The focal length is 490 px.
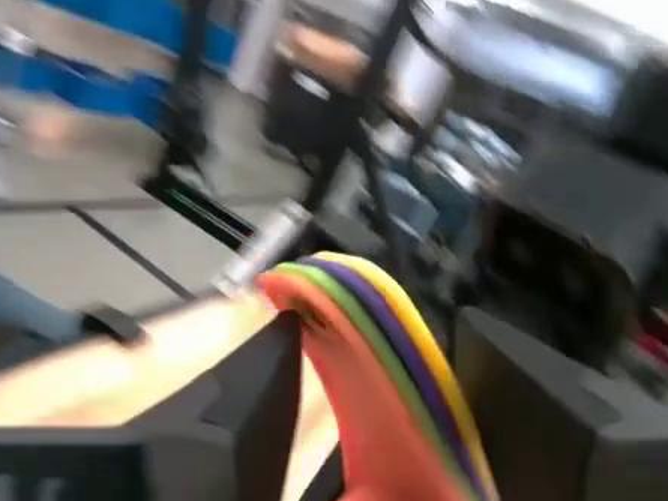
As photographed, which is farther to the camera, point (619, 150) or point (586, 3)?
point (586, 3)

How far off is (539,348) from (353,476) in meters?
0.054

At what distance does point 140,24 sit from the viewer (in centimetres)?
254.7

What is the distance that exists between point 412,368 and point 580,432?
3.7cm

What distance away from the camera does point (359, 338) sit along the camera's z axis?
0.095m

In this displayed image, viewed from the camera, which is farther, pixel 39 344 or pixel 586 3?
pixel 586 3

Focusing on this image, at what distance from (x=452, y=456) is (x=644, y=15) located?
14.772ft

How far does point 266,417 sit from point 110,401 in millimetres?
347

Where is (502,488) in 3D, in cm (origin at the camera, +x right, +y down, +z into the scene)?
(2.9, 4.1, 8.3)

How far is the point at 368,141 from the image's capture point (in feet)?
1.958

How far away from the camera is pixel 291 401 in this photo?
90 mm

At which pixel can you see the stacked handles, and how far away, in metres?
[374, 350], 0.094 metres

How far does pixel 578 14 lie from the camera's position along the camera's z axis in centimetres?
368.4

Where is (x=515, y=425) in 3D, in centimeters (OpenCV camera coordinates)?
(2.9, 2.8, 7.7)

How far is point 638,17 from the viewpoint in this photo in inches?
140.60

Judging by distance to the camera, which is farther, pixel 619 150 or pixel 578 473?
pixel 619 150

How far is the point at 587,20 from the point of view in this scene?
12.053 feet

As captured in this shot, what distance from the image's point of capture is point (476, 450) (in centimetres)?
9.5
